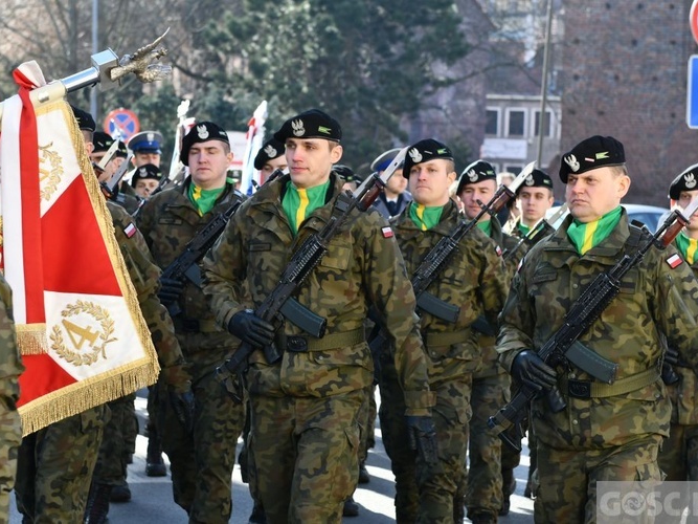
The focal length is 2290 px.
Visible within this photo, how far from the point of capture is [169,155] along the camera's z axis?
205ft

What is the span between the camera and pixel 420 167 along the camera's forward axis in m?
13.2

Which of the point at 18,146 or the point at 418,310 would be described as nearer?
the point at 18,146

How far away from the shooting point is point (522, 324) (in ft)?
32.7

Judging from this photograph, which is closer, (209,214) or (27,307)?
(27,307)

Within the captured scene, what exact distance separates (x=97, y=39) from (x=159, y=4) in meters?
8.15

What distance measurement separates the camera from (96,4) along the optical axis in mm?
54782

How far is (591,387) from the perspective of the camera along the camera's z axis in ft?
30.7

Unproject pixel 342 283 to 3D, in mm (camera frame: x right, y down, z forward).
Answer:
(-28, 95, 10152)

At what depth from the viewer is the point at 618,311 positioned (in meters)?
9.33

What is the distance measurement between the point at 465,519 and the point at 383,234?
15.0 feet

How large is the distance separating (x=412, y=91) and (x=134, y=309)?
5920 cm

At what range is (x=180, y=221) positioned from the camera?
536 inches

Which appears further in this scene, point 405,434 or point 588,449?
point 405,434

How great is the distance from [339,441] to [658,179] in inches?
2514

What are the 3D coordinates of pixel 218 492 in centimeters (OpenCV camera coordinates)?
(-70, 123, 1228)

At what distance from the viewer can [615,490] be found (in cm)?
916

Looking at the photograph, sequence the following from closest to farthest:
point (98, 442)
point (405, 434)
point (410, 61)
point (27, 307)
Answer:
point (27, 307) → point (98, 442) → point (405, 434) → point (410, 61)

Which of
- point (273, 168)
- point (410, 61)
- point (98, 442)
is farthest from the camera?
point (410, 61)

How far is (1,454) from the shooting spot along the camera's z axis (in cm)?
629

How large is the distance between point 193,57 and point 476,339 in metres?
58.6

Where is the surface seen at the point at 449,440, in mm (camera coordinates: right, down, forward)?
(549, 975, 12492)

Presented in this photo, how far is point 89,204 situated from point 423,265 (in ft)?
11.6
